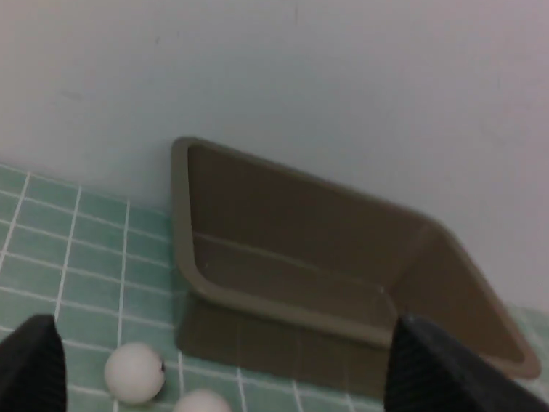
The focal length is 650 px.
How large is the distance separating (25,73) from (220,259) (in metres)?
0.246

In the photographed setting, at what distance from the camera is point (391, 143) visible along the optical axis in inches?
25.25

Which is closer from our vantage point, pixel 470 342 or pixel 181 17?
pixel 181 17

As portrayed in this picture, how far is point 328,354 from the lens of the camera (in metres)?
0.519

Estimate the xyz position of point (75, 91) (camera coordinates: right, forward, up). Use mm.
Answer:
(-174, 560, 101)

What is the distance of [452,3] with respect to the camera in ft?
1.878

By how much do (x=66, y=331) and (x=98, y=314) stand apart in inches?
1.51

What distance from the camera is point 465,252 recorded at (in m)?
0.673

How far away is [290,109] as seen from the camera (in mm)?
604

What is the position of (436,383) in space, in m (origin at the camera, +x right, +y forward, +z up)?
(0.024, 0.101, -0.026)

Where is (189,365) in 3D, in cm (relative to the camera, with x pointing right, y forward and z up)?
(-6.7, 51.3, -12.5)

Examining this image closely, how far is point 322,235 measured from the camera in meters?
0.667

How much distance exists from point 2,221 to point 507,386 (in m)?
0.526

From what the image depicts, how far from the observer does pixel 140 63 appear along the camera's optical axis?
1.828ft

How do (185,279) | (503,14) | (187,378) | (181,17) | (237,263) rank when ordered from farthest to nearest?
(237,263) > (503,14) > (181,17) > (187,378) > (185,279)

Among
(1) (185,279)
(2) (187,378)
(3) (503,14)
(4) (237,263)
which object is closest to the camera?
(1) (185,279)

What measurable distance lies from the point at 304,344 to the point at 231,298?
8.4 centimetres

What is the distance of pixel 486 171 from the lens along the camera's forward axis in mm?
677

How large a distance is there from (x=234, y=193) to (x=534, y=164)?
0.301 m

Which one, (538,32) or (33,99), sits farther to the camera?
(538,32)

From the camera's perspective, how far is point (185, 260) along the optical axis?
1.560 feet

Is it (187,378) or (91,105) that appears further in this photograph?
(91,105)

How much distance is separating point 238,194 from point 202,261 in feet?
0.235
